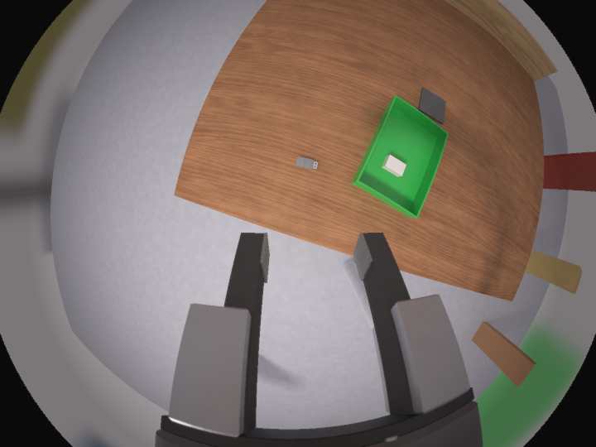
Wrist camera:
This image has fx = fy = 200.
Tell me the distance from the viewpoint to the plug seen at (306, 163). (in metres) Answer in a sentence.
In camera coordinates, the plug seen at (306, 163) has a depth of 0.374 metres.
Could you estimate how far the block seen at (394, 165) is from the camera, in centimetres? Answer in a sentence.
The z-distance from the camera to the block seen at (394, 165) is 34.9 centimetres.
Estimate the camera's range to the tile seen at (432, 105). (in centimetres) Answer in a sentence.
Relative to the camera, the tile seen at (432, 105) sits at a depth of 33.8 centimetres.
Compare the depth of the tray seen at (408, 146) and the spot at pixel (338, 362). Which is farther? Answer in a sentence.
Of the tray seen at (408, 146) and the spot at pixel (338, 362), the one farther from the camera is the spot at pixel (338, 362).
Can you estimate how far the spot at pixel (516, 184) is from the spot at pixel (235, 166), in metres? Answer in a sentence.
The Euclidean distance from the spot at pixel (235, 166) to the spot at pixel (516, 184) measures 0.852 metres.
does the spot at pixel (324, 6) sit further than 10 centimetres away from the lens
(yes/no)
Yes.
